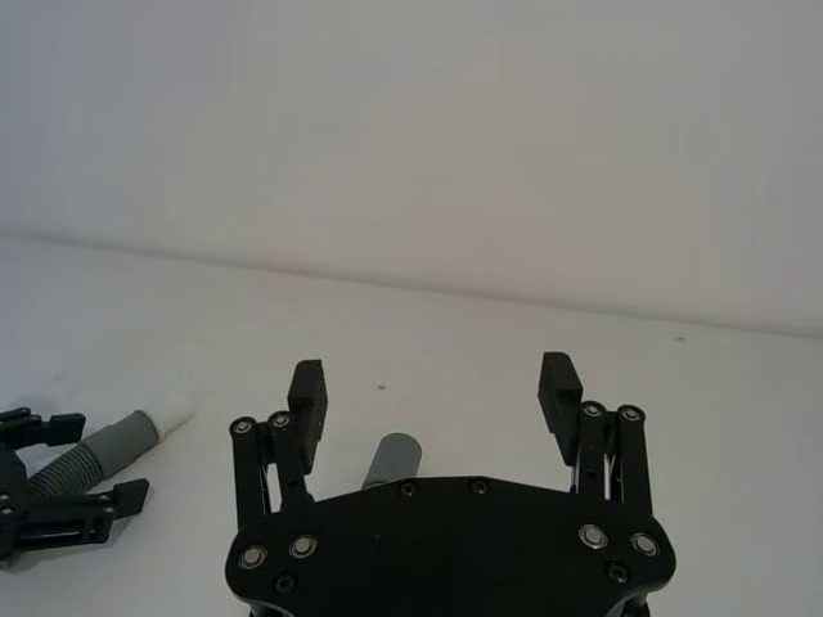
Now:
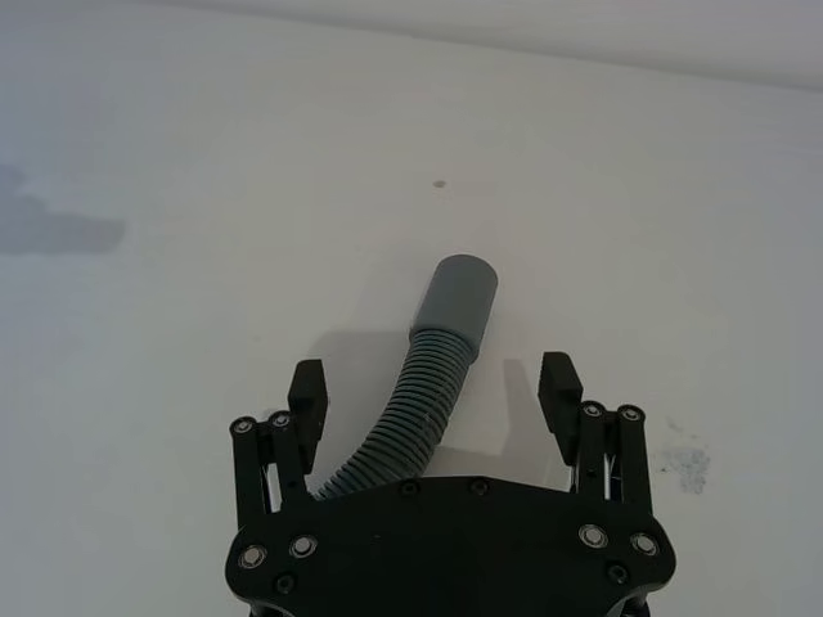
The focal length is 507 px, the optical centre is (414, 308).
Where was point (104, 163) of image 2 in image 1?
[124, 375]
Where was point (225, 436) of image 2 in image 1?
[219, 578]
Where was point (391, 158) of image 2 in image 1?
[343, 370]
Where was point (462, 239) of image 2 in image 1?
[395, 427]
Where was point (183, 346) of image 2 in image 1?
[185, 511]
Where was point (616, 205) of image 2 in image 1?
[502, 400]
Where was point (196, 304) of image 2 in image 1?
[196, 479]
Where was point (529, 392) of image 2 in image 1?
hidden
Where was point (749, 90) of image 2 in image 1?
[586, 321]
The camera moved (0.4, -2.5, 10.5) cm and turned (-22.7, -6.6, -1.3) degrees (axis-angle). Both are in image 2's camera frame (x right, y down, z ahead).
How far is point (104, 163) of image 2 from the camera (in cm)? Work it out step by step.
Match in image 1: (124, 375)
Lens distortion: small
Corrected for the turn = (124, 375) rotated by (22.7, 6.6, 1.3) degrees = (191, 166)
Disparity in x = 191 - 104 = 87 px
Pixels from centre = 191 - 414 = -223 px
Depth = (focal length * move right - pixels from centre * move ahead) / disparity = (507 * 0.4 - (-223) * 10.5) / 87 = (202.8 - (-2341.5)) / 87 = 2544.3 / 87 = 29.2 cm
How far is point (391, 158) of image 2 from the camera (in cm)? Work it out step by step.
Match in image 1: (343, 370)
Lens distortion: small
Corrected for the turn = (343, 370) rotated by (22.7, 6.6, 1.3) degrees = (402, 164)
Disparity in x = 402 - 391 = 11 px
Pixels from centre = 402 - 414 = -12 px
Depth = (focal length * move right - pixels from centre * move ahead) / disparity = (507 * 0.4 - (-12) * 10.5) / 11 = (202.8 - (-126)) / 11 = 328.8 / 11 = 29.9 cm
